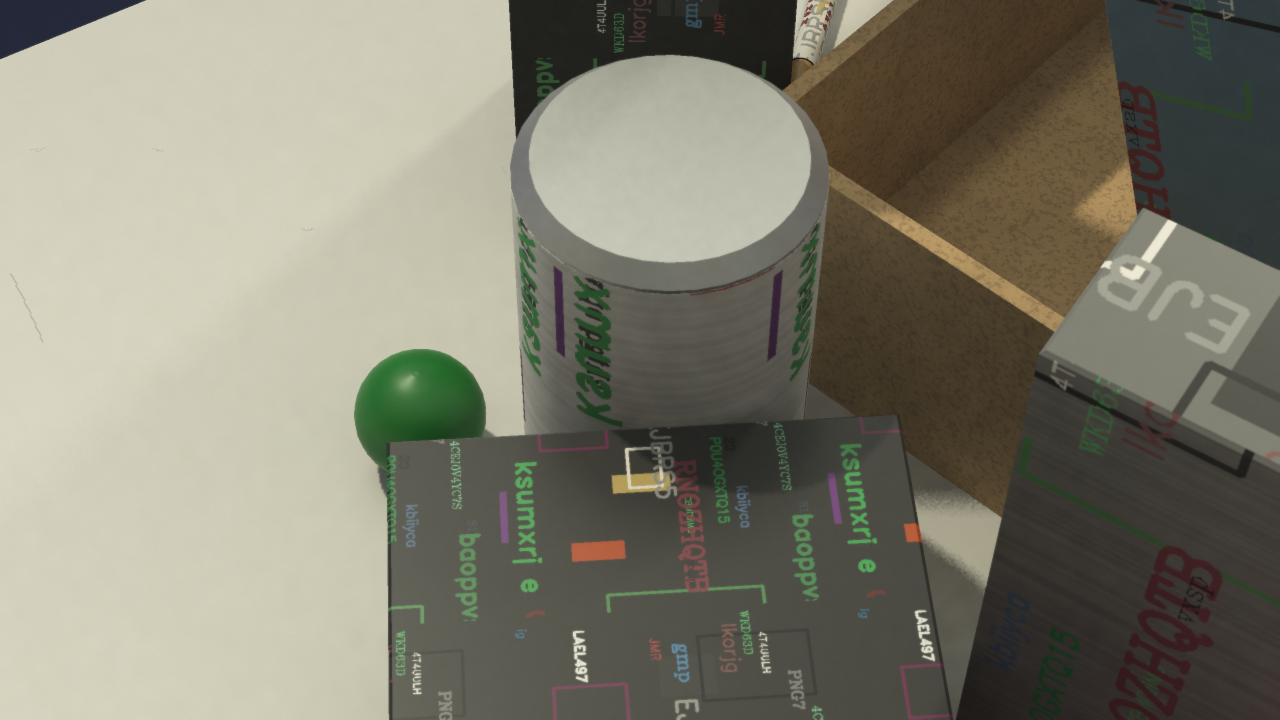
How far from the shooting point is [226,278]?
0.62 m

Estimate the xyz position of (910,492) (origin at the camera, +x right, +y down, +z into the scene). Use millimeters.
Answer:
(56, 28, 485)

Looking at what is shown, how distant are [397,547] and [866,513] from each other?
9.7 cm

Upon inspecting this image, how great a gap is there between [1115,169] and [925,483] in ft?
0.39

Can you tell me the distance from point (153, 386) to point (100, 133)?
0.302 ft

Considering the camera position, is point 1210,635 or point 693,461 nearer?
point 1210,635

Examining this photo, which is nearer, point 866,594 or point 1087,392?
point 1087,392

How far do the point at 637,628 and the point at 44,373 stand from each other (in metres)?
0.21

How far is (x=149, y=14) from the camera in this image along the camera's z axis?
67.7 centimetres

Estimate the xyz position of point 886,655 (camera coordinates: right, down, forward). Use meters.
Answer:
(0.049, 0.058, 0.461)

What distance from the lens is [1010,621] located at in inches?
17.87

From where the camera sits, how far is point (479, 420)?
56.3 cm

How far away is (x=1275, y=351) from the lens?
1.288 feet

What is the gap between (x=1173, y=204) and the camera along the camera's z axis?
1.758 feet

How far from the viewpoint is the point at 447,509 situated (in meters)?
0.48

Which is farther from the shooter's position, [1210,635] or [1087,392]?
[1210,635]

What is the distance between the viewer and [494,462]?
489mm
